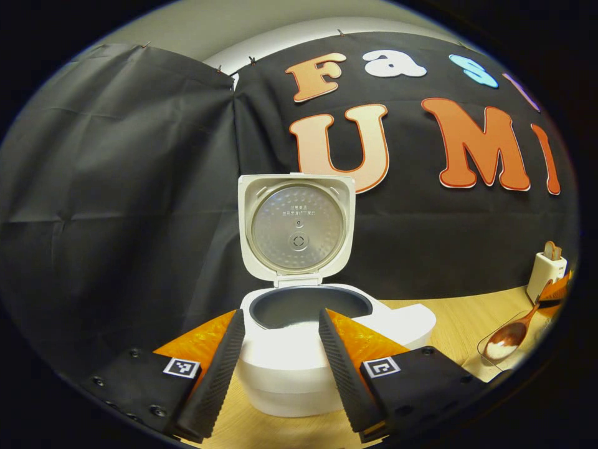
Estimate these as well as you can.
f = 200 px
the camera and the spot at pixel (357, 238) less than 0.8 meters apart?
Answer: Yes.
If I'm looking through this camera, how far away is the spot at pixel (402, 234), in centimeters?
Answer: 52.2 centimeters.
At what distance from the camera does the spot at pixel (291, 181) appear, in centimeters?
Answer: 39.2 centimeters.
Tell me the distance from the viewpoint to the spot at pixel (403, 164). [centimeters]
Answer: 48.2 centimeters.
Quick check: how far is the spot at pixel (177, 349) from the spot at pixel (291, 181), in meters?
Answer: 0.368 meters.
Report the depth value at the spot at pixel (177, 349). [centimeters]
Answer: 7.0 centimeters.
